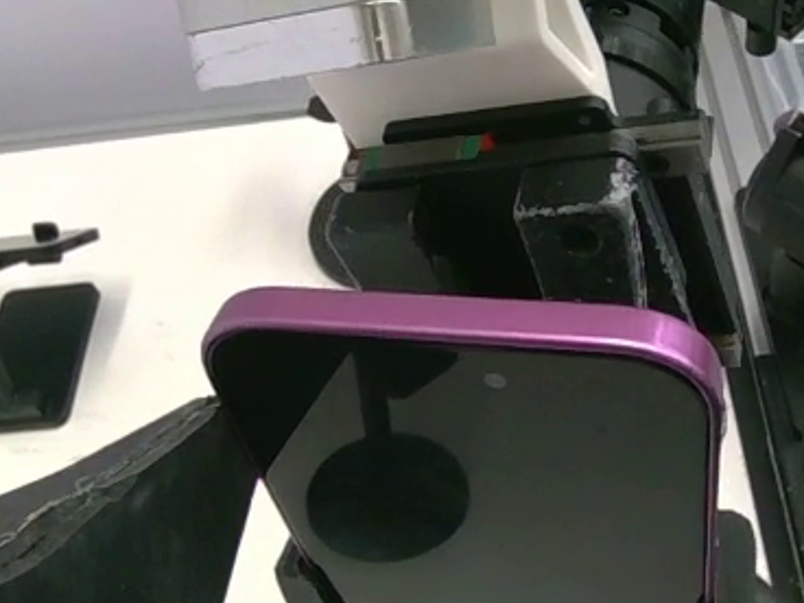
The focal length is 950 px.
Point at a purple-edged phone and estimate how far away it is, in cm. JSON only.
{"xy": [479, 433], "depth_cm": 13.4}
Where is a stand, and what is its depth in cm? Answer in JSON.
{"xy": [22, 357], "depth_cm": 63.5}
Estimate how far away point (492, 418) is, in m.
0.131
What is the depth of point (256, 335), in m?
0.127
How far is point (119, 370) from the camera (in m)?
0.637
